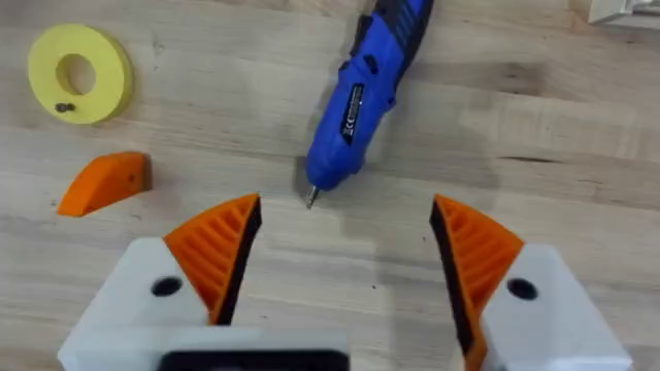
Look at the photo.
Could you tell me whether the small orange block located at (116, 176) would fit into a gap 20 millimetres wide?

No

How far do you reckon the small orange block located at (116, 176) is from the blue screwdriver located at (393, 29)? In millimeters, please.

~264 millimetres

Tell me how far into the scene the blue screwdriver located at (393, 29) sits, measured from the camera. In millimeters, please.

~305 millimetres

